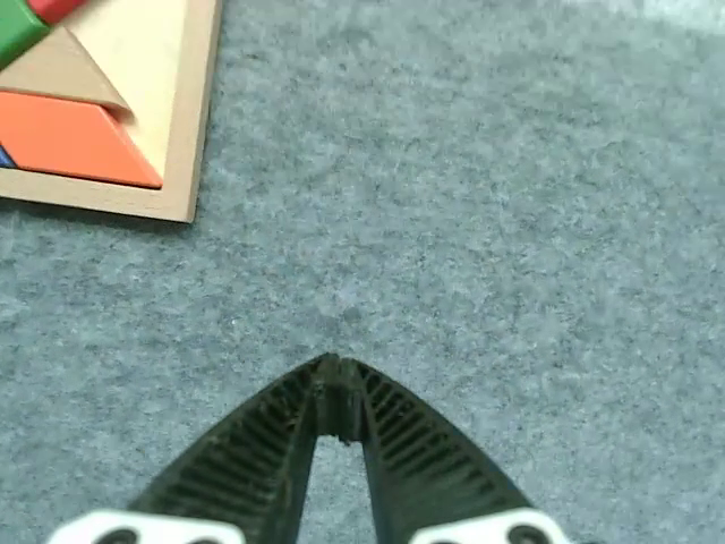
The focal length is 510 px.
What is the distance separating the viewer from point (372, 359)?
0.634 feet

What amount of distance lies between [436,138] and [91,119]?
0.12 metres

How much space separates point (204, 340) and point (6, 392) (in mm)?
75

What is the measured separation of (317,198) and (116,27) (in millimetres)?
93

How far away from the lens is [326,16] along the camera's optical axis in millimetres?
188

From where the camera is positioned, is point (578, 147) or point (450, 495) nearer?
point (450, 495)

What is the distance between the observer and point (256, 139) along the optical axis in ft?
0.62

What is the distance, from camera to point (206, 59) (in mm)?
178

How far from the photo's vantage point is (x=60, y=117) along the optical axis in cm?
17.6

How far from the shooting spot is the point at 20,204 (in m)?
0.18

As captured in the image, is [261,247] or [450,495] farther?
[261,247]

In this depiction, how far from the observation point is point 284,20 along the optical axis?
187 mm

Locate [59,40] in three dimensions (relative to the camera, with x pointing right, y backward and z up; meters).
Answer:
(-0.110, -0.177, 0.081)

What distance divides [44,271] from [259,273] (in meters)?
0.08

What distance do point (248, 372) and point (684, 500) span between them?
6.99 inches

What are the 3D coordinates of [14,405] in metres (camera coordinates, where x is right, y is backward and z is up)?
(-0.134, -0.188, -0.049)

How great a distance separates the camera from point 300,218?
19.0 cm

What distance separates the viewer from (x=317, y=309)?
0.19 metres

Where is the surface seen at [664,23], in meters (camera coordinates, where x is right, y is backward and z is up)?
(0.109, -0.193, 0.094)

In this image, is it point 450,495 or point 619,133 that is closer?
point 450,495

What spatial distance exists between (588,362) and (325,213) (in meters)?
0.12
